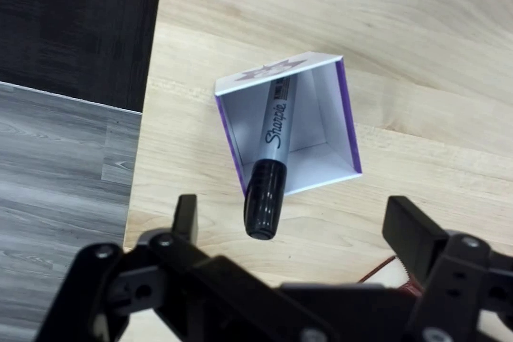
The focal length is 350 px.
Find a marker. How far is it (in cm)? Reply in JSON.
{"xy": [268, 179], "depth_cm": 22.1}
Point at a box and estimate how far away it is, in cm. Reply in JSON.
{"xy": [322, 164], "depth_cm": 26.2}
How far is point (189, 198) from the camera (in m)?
0.149
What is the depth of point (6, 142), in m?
1.173
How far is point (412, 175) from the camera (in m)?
0.320
